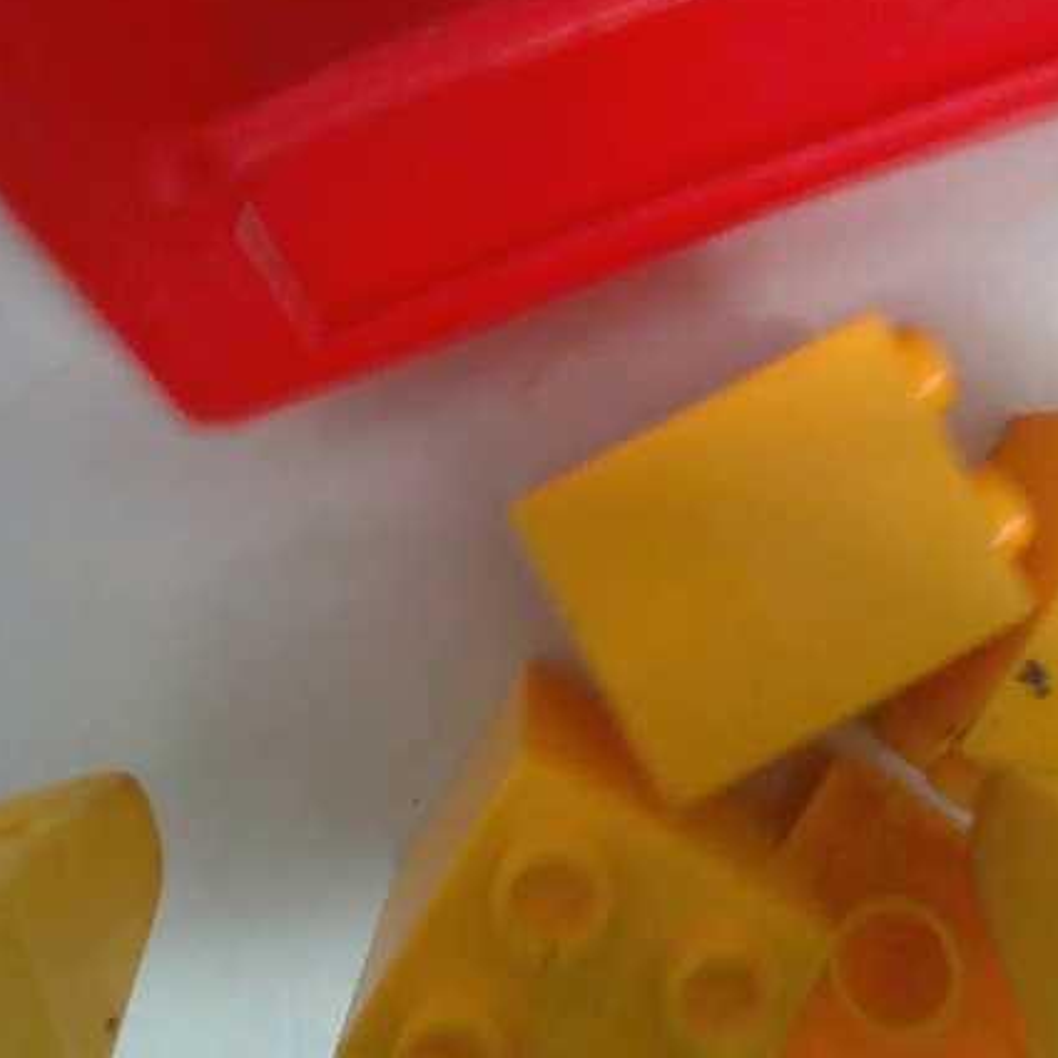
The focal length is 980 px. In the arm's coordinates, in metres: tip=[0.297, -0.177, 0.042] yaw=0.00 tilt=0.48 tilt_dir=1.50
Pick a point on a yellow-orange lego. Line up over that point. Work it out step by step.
Yellow-orange lego: at (561, 919)
Spot straight below the gripper: (565, 823)
Gap right in the image ≈ -0.001 m
Gap up in the image ≈ -0.005 m
Image right, in the arm's axes = (cos(yaw), sin(yaw)) = (cos(0.00), sin(0.00)) = (1.000, 0.000)
Image up, in the arm's axes = (-sin(yaw), cos(yaw)) = (0.000, 1.000)
Move = gap right × image right + gap up × image up = -0.001 × (1.000, 0.000) + (-0.005) × (0.000, 1.000) = (-0.001, -0.005) m
Target = tip + move = (0.297, -0.177) + (-0.001, -0.005) = (0.296, -0.182) m
Length of the move = √((-0.001)² + (-0.005)²) = 0.005 m
Lined up already (within 0.02 m)? 0.005 < 0.02, so yes
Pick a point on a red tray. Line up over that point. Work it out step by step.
Red tray: at (317, 125)
Spot straight below the gripper: (565, 823)
Gap right in the image ≈ -0.019 m
Gap up in the image ≈ 0.060 m
Image right, in the arm's axes = (cos(yaw), sin(yaw)) = (cos(0.00), sin(0.00)) = (1.000, 0.000)
Image up, in the arm's axes = (-sin(yaw), cos(yaw)) = (0.000, 1.000)
Move = gap right × image right + gap up × image up = -0.019 × (1.000, 0.000) + 0.060 × (0.000, 1.000) = (-0.019, 0.060) m
Target = tip + move = (0.297, -0.177) + (-0.019, 0.060) = (0.278, -0.117) m
Length of the move = √((-0.019)² + 0.060²) = 0.063 m
Lined up already (within 0.02 m)? 0.063 ≥ 0.02, so no
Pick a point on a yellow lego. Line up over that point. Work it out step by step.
Yellow lego: at (782, 553)
Spot straight below the gripper: (565, 823)
Gap right in the image ≈ 0.020 m
Gap up in the image ≈ 0.025 m
Image right, in the arm's axes = (cos(yaw), sin(yaw)) = (cos(0.00), sin(0.00)) = (1.000, 0.000)
Image up, in the arm's axes = (-sin(yaw), cos(yaw)) = (0.000, 1.000)
Move = gap right × image right + gap up × image up = 0.020 × (1.000, 0.000) + 0.025 × (0.000, 1.000) = (0.020, 0.025) m
Target = tip + move = (0.297, -0.177) + (0.020, 0.025) = (0.317, -0.152) m
Length of the move = √(0.020² + 0.025²) = 0.032 m
Lined up already (within 0.02 m)? 0.032 ≥ 0.02, so no
